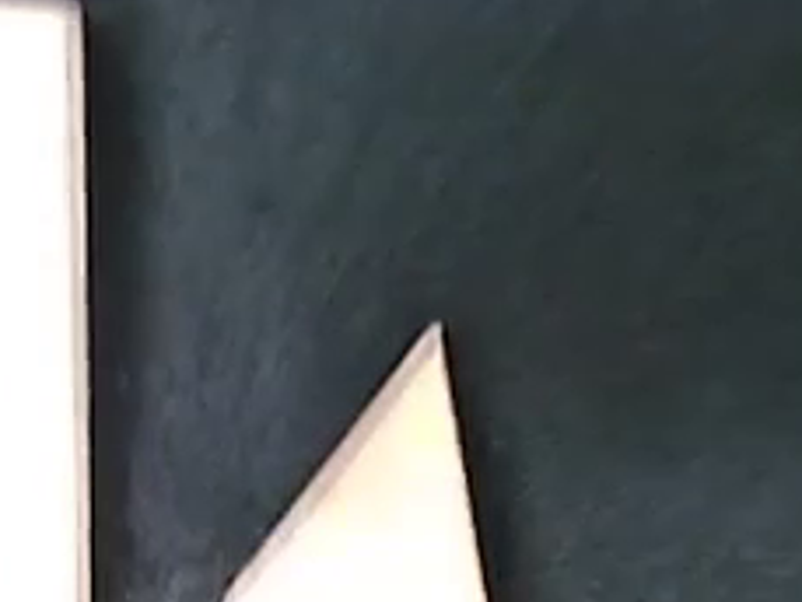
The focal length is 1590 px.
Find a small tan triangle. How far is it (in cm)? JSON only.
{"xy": [369, 572], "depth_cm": 15.3}
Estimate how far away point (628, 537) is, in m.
0.152
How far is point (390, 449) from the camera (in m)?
0.147
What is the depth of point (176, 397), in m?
0.147
